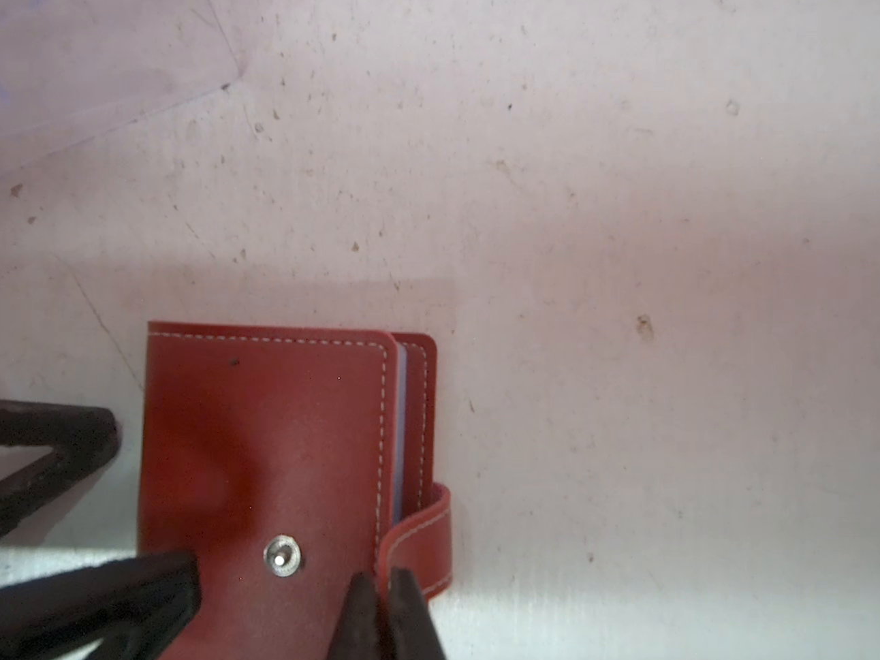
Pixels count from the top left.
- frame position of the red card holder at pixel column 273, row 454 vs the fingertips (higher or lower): higher
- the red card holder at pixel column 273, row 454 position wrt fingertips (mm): left: 24, up: 13, forward: 27
